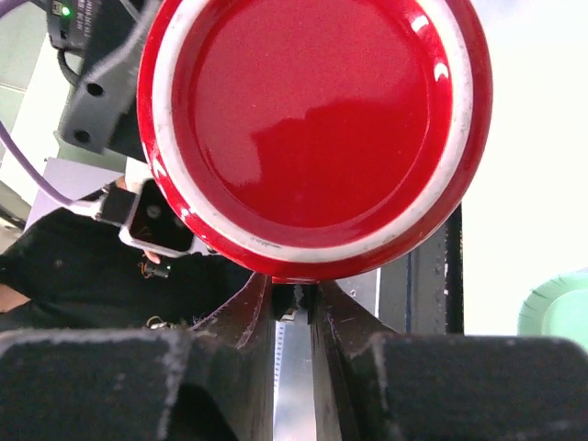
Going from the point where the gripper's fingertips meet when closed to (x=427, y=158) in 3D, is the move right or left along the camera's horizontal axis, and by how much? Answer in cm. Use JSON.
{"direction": "right", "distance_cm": 3.7}

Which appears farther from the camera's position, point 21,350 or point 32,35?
point 32,35

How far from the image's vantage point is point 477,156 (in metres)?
0.09

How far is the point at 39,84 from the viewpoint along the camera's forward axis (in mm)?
2845

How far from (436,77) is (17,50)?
379.9 cm

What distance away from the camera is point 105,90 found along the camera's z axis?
15.8 centimetres

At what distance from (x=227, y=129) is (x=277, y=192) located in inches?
0.87

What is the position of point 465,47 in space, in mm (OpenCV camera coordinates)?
(42, -44, 89)

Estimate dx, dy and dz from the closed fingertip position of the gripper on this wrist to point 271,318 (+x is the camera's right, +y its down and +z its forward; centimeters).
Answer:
(-0.5, 0.6, -6.6)

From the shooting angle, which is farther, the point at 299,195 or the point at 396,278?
the point at 396,278

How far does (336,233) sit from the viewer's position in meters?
0.10

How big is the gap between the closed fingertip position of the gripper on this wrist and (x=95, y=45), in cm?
13.1

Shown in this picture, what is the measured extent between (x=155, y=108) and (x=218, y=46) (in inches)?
0.98

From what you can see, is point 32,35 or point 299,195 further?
point 32,35

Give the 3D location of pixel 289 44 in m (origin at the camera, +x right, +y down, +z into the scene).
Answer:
(-0.002, -0.049, 0.099)

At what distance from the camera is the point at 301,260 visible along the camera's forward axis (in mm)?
95

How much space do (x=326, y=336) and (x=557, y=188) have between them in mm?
325

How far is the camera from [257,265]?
0.310ft

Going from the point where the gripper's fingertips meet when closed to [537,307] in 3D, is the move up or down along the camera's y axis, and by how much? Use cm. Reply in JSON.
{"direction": "down", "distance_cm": 5.2}

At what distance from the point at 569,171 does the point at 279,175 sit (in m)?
0.31

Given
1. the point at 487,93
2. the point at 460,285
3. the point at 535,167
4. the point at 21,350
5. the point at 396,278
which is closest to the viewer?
the point at 21,350

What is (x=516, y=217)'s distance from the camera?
0.33 meters

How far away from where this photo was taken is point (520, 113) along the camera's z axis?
355 mm

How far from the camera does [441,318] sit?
0.39 meters

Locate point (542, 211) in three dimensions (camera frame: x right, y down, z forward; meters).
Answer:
(0.215, -0.010, 0.312)

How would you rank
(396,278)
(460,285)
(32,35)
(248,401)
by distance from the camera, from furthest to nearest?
(32,35), (396,278), (460,285), (248,401)

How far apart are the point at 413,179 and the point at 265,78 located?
0.05m
